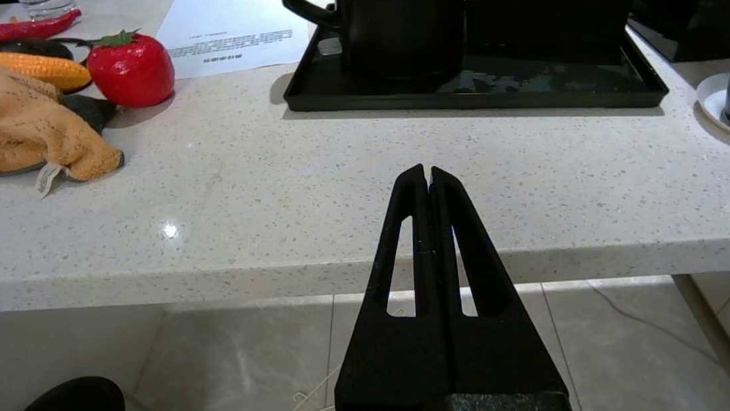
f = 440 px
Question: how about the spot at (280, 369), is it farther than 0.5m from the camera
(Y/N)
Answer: Y

